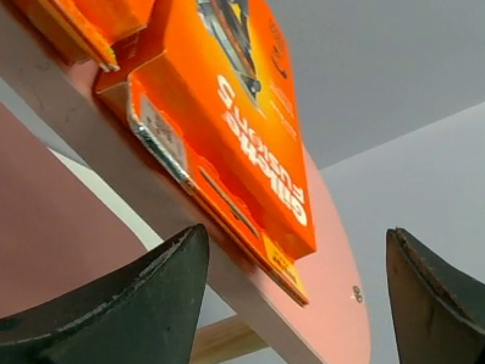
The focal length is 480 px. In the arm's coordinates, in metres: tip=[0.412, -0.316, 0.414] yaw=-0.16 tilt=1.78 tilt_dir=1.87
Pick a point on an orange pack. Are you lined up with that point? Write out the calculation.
Orange pack: at (202, 89)
Where the gripper would land if lowered straight down: (251, 255)
Offset right in the picture ≈ -0.051 m
Offset up in the picture ≈ 0.013 m
Picture right, in the arm's axes = (cos(yaw), sin(yaw)) = (cos(-0.16), sin(-0.16)) = (0.987, -0.159)
Picture up, in the arm's axes = (-sin(yaw), cos(yaw)) = (0.159, 0.987)
Move = offset right × picture right + offset up × picture up = -0.051 × (0.987, -0.159) + 0.013 × (0.159, 0.987) = (-0.048, 0.021) m
New position = tip + move = (0.412, -0.316) + (-0.048, 0.021) = (0.364, -0.295) m
Length of the move = √((-0.048)² + 0.021²) = 0.052 m
Lined up (within 0.02 m)? 0.052 ≥ 0.02, so no
